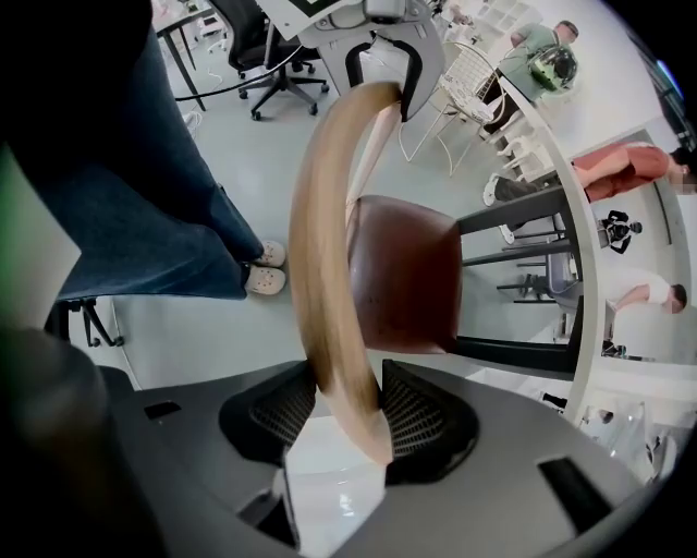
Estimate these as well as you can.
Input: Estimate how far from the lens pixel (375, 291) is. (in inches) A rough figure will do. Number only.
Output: 14
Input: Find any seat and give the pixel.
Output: (405, 274)
